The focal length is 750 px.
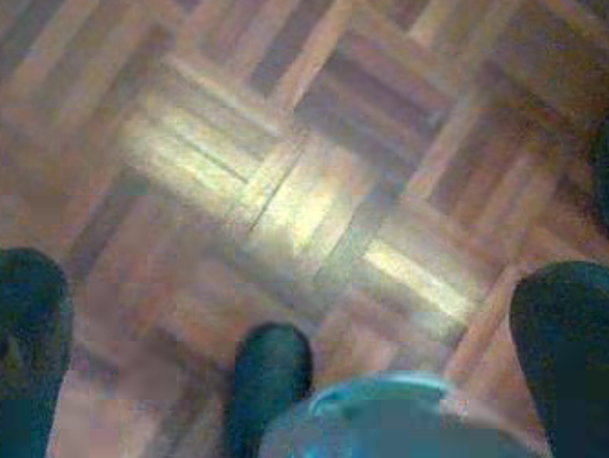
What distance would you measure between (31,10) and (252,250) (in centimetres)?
27.5

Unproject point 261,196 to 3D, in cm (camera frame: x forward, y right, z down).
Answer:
(64.8, -3.8, -2.8)

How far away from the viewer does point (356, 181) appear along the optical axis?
2.188ft

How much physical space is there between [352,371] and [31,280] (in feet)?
1.93

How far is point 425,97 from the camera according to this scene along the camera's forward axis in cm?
68.3

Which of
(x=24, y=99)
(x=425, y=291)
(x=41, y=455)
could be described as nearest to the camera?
(x=41, y=455)

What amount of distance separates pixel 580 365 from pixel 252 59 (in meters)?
0.59

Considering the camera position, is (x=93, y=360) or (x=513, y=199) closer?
(x=93, y=360)

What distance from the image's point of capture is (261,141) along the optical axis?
65.0 centimetres

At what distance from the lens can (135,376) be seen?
0.62 metres

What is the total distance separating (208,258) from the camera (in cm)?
63.6

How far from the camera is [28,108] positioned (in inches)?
23.89

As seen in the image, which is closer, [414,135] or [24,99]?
[24,99]

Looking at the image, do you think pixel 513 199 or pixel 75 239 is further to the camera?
pixel 513 199

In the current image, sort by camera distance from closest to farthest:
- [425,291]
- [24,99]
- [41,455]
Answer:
[41,455], [24,99], [425,291]

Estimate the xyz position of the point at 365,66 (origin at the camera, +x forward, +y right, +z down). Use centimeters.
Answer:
(67.1, 5.3, -14.4)

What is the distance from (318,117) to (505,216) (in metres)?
0.20

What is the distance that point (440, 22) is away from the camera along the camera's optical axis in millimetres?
686

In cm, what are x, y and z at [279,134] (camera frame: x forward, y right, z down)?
(65.4, -2.2, -8.3)

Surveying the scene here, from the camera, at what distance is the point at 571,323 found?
93 mm

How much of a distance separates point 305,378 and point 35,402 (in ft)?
1.80

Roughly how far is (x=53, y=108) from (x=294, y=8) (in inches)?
8.90

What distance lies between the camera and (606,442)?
8.3 centimetres
